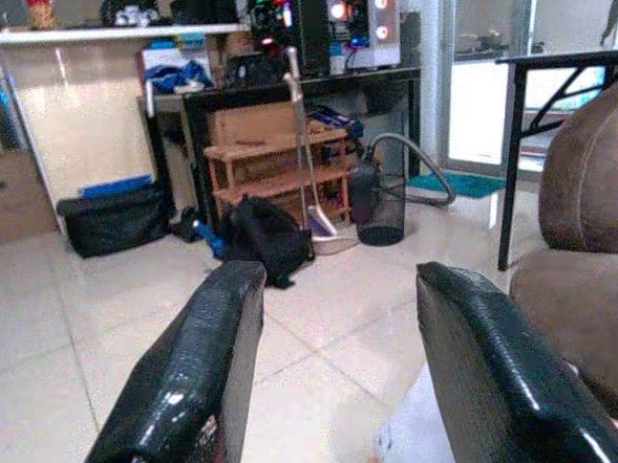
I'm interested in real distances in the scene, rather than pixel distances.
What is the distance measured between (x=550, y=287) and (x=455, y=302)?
693 millimetres

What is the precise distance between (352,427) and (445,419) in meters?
0.912

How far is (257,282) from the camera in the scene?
0.277ft

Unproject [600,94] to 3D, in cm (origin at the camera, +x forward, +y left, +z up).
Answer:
(79.3, -54.5, 25.6)

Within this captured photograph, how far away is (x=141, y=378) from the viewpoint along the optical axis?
0.060 meters

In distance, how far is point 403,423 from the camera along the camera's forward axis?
711 millimetres

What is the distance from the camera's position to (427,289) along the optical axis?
9.4 cm

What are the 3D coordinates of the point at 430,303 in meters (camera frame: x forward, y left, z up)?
(0.091, -0.026, -0.016)

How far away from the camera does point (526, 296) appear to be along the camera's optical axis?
2.242 feet

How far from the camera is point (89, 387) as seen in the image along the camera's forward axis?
3.613ft

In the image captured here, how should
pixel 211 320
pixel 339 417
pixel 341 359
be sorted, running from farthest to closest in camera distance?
pixel 341 359
pixel 339 417
pixel 211 320

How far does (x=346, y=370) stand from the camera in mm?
1068

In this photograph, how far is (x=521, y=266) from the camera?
0.785 metres

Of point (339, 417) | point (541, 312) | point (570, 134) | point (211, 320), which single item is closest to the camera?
point (211, 320)

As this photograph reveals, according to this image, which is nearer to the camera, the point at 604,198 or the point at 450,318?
the point at 450,318

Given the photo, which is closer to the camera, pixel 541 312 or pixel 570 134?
pixel 541 312

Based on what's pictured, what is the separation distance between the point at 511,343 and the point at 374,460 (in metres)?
0.881

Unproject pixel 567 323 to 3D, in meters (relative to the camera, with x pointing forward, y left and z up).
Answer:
(0.591, -0.362, -0.129)

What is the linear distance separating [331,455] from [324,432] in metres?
0.060

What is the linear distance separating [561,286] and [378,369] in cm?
52.9

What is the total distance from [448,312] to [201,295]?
4.5cm

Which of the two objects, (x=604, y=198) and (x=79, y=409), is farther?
(x=79, y=409)

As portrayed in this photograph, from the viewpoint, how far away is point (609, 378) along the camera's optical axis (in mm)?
509
